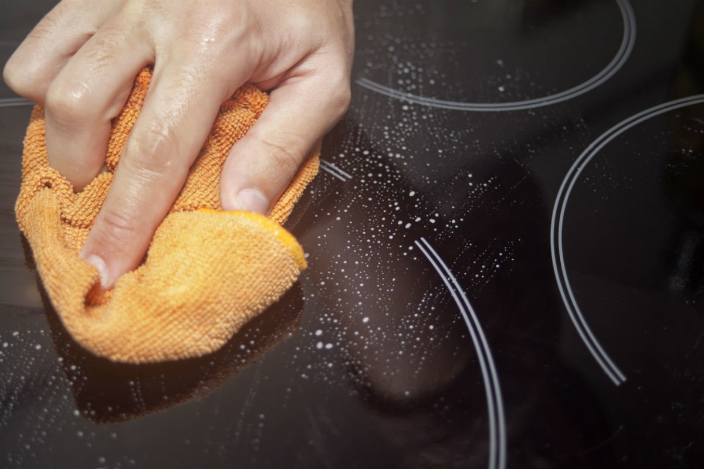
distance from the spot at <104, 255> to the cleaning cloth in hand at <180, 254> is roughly 4.5 centimeters
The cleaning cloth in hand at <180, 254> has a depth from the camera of 47.4 centimeters.
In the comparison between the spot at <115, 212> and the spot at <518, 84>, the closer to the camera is the spot at <115, 212>.
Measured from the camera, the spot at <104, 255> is 49.0 centimeters away.
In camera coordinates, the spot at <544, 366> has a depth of 48.0 centimeters.
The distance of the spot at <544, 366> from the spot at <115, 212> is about 23.4 centimeters.
